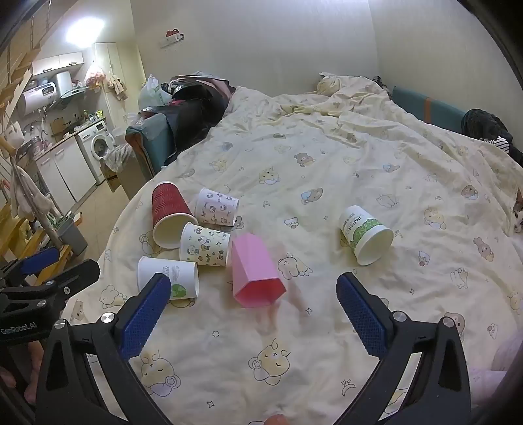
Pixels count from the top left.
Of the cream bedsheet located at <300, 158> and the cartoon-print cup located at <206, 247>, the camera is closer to the cartoon-print cup.
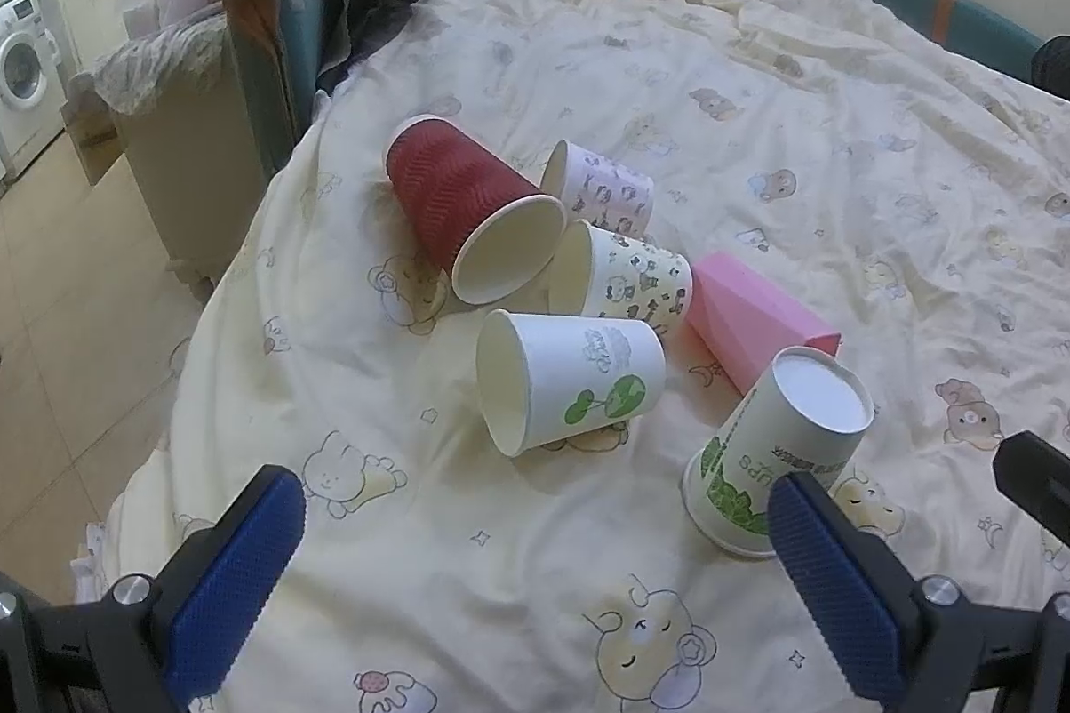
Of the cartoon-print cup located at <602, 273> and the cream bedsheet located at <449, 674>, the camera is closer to the cream bedsheet.
